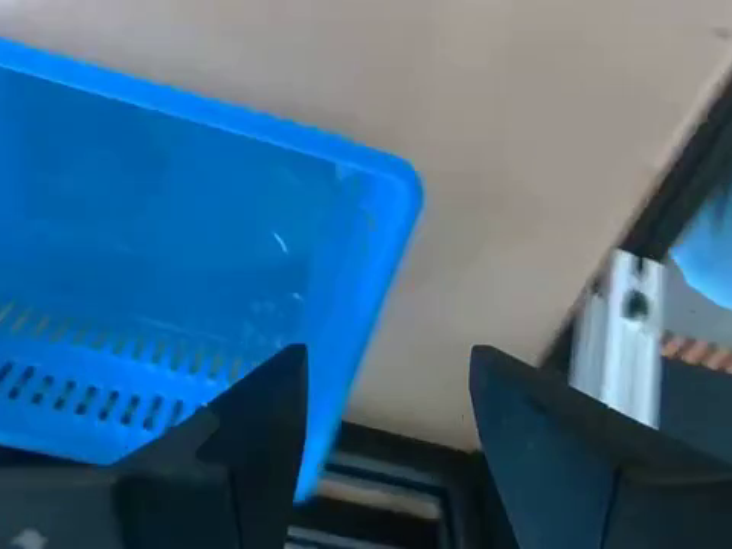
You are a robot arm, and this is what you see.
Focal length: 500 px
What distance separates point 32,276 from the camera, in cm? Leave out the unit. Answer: 18.9
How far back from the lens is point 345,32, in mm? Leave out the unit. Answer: 151
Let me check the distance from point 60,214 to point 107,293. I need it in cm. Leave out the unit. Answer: 3.6
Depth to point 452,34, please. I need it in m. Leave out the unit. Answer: 0.152
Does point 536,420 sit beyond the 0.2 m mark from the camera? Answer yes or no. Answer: No
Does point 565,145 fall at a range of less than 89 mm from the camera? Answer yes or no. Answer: No
